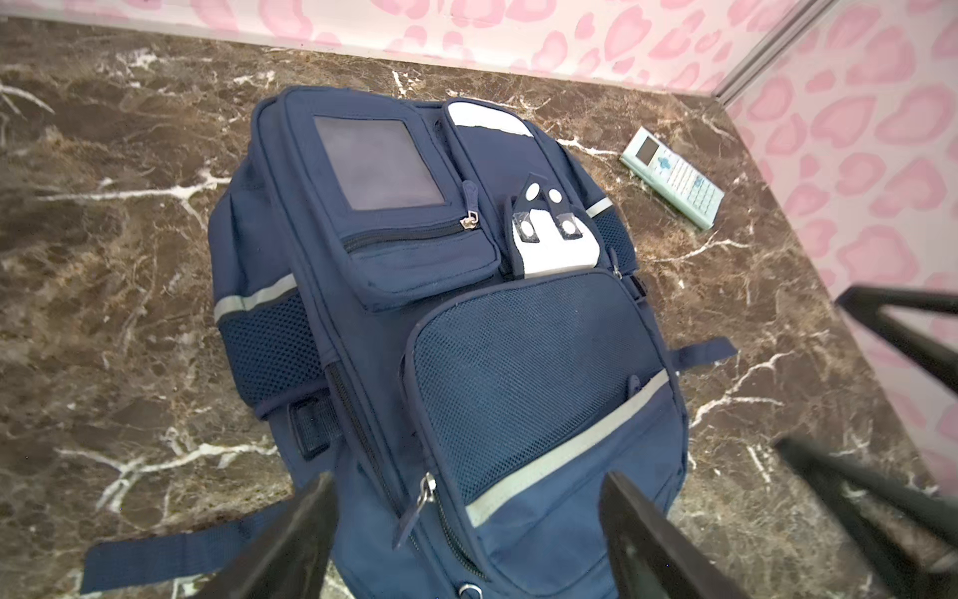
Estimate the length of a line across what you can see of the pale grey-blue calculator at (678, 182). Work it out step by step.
Physical span ≈ 16.2 cm
Edge pixels: (629, 142), (716, 214)
Apparent span = √((716 - 629)² + (214 - 142)²) = 113 px
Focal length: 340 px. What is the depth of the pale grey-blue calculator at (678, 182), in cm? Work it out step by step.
Depth = focal length × physical span / apparent span = 340 × 16.2 / 113 = 48.7 cm
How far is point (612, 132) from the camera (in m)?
0.515
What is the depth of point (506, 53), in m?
0.512
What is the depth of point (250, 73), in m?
0.373
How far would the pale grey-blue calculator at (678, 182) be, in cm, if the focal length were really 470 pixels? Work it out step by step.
Depth = focal length × physical span / apparent span = 470 × 16.2 / 113 = 67.4 cm
